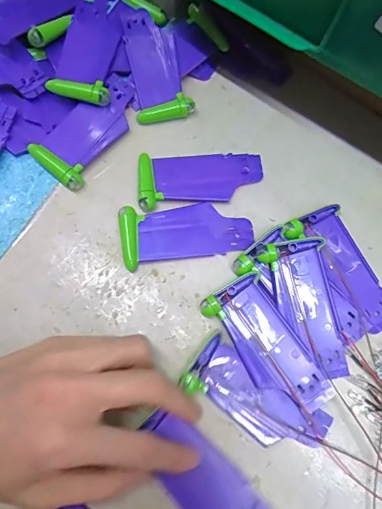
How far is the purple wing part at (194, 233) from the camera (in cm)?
26.0
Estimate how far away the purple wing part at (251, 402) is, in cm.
22.9
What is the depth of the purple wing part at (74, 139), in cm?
27.5
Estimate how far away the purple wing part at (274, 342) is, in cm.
23.8
